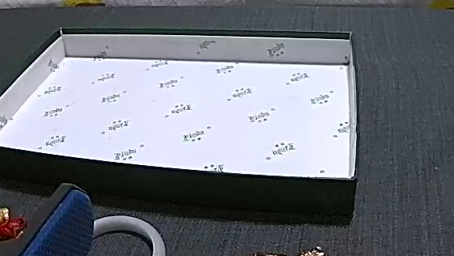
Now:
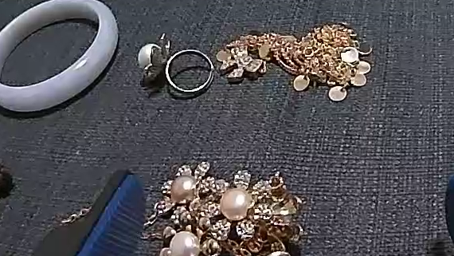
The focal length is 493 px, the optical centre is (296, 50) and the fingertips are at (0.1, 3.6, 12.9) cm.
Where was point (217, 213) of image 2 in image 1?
out of view
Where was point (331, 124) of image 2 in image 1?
out of view
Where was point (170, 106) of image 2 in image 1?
out of view
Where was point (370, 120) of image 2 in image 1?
out of view
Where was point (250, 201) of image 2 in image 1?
out of view
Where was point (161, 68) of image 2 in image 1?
out of view
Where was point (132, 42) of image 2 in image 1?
[175, 255]
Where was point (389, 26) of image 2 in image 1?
[348, 249]
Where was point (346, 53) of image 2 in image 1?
out of view
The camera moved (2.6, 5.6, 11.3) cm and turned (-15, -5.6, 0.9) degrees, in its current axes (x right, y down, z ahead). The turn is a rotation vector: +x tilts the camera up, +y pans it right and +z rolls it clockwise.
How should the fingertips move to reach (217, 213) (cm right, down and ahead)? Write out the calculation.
In image 1: out of view, so can't triangulate
Estimated depth ≈ 13.6 cm
Right of the camera ≈ -2.3 cm
Down from the camera ≈ 4.7 cm
From the fingertips = (right, down, depth) - fingertips = (-2.3, 4.7, 13.6) - (0.1, 3.6, 12.9) = (-2.4, 1.1, 0.7) cm
Is that point where the fingertips would close? maybe
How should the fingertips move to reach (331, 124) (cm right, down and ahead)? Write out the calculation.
In image 1: out of view, so can't triangulate
Estimated depth ≈ 16.8 cm
Right of the camera = (x - centre x) × depth / focal length = (331 - 296) × 16.8 / 493 = 1.2 cm
Down from the camera = (y - centre y) × depth / focal length = (124 - 50) × 16.8 / 493 = 2.5 cm
From the fingertips = (right, down, depth) - fingertips = (1.2, 2.5, 16.8) - (0.1, 3.6, 12.9) = (1.1, -1.1, 3.9) cm
Is that point where the fingertips would close? no
